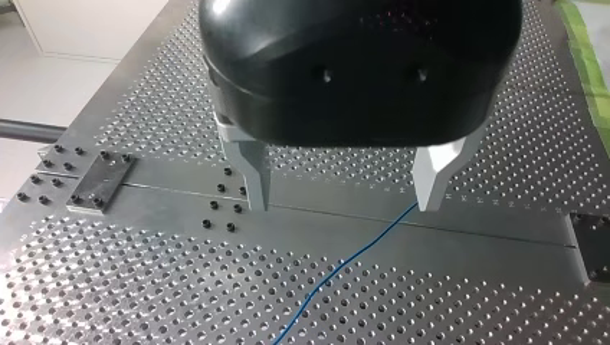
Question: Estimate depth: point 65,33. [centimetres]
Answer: Maybe 186.6 cm.

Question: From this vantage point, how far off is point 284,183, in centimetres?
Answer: 58.4 cm.

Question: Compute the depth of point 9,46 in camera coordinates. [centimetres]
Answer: Point 9,46 sits about 201.4 cm away.

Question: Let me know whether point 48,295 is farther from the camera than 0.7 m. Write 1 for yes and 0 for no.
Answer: 0

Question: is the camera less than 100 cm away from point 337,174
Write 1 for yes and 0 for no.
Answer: 1

